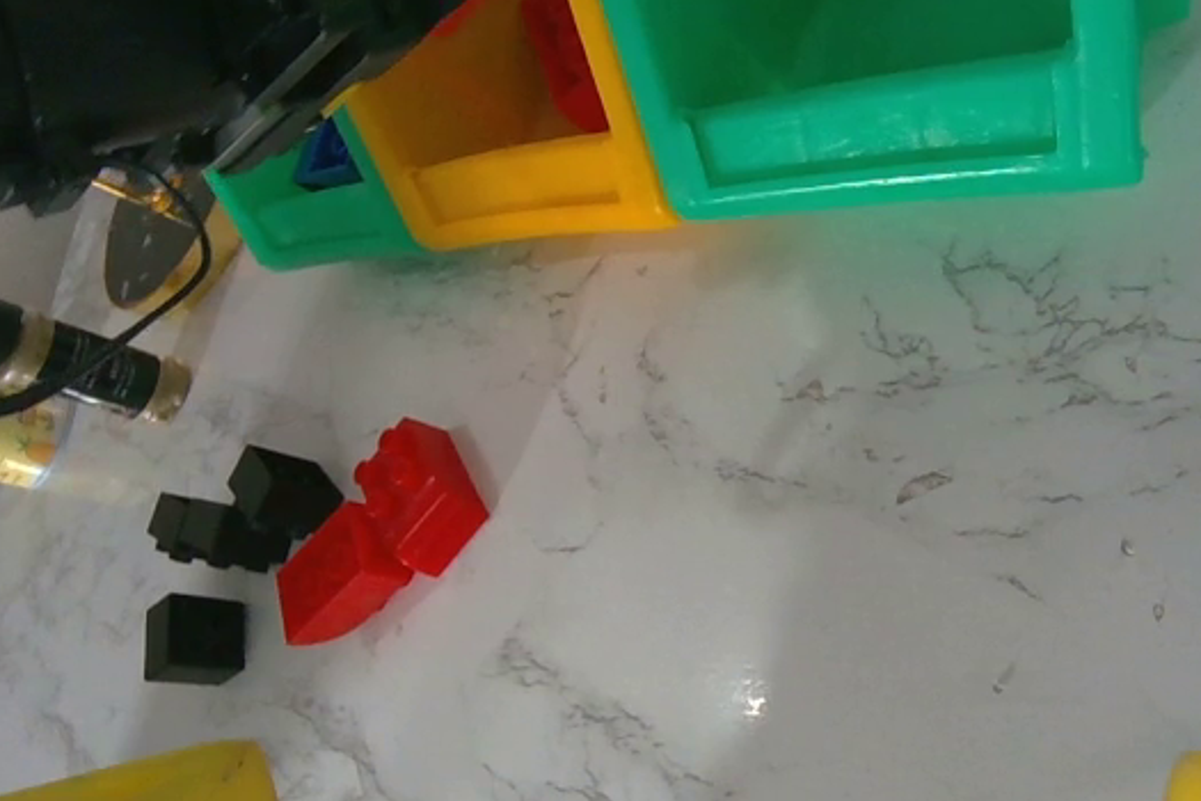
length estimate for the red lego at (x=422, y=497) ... 0.051 m
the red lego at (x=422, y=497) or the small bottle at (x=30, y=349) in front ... The red lego
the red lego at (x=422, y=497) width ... 0.036 m
